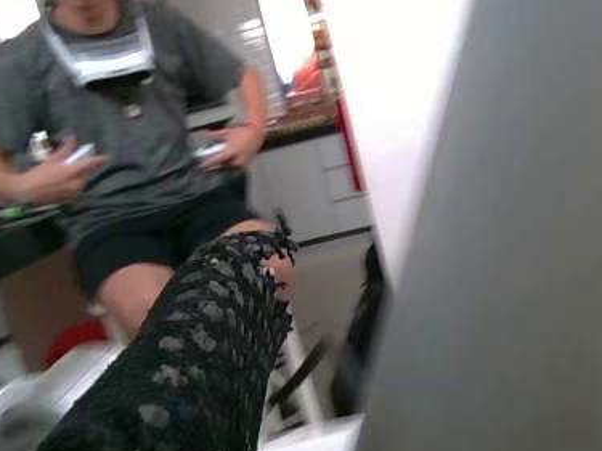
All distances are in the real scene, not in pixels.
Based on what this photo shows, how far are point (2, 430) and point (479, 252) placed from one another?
11.29 inches

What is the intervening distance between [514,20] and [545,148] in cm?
1.3

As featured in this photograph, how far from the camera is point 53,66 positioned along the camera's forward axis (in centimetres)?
126.6

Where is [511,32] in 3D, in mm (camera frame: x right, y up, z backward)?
(20, 18, -59)

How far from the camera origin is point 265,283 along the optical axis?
92 mm

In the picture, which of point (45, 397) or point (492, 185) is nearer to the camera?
point (492, 185)

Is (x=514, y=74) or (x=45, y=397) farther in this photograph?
(x=45, y=397)

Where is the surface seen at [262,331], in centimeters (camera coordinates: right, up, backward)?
(-0.5, -1.4, -8.6)

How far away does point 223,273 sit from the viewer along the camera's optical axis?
87 millimetres

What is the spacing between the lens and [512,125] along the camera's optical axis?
59 mm

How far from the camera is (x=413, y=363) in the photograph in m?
0.070

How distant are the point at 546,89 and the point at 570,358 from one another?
26 mm

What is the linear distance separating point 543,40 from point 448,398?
38 millimetres

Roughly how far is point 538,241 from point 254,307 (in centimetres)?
4.0

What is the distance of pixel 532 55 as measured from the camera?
58 mm

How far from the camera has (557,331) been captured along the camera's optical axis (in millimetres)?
61

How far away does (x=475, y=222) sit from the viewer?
0.062 m

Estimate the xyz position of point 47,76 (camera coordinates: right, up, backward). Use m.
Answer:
(-0.467, 0.279, -1.269)

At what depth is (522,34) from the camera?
0.191 feet
